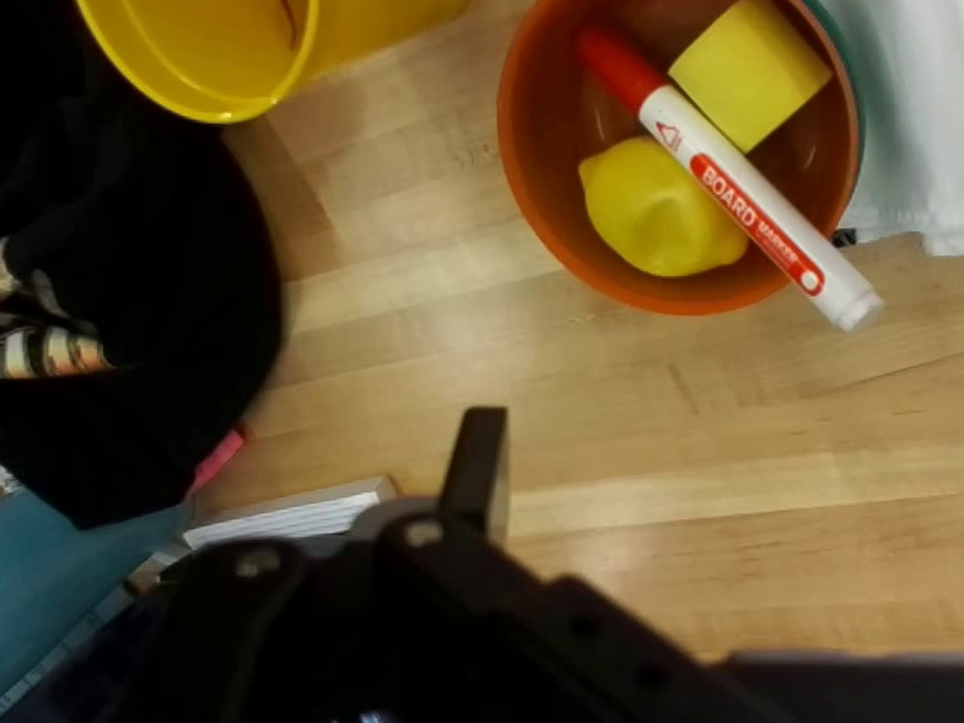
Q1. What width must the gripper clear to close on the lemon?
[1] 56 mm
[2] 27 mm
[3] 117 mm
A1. 1

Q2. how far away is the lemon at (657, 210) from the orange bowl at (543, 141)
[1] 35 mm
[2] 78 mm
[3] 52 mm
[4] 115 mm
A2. 3

